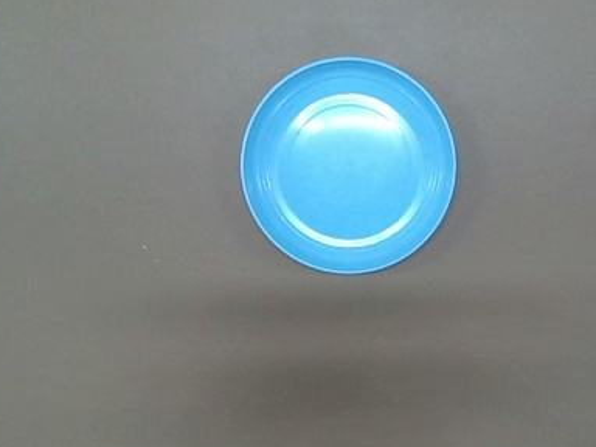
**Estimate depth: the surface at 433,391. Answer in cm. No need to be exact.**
Roughly 59 cm from the viewpoint.

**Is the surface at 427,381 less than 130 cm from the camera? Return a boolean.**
true

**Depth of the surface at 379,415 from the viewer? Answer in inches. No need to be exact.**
The camera is 24 in from the surface at 379,415.

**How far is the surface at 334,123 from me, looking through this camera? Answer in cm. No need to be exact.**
Around 56 cm.

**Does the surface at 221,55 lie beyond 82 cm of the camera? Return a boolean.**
false

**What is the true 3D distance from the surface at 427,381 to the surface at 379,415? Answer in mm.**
Estimated: 61 mm.

